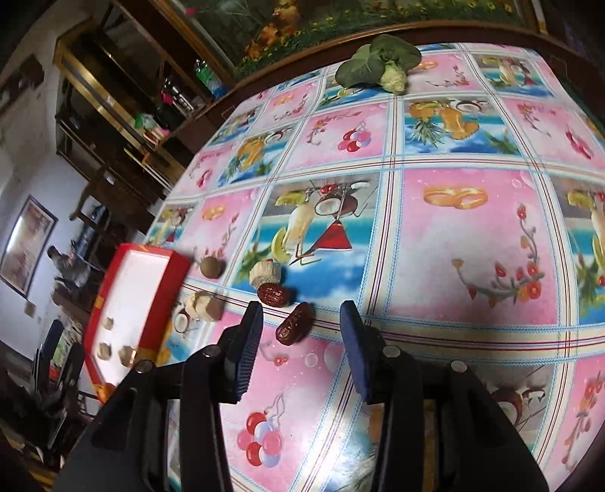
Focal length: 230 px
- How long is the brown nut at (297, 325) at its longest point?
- 3.3 centimeters
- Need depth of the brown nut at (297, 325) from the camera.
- 14.7 centimeters
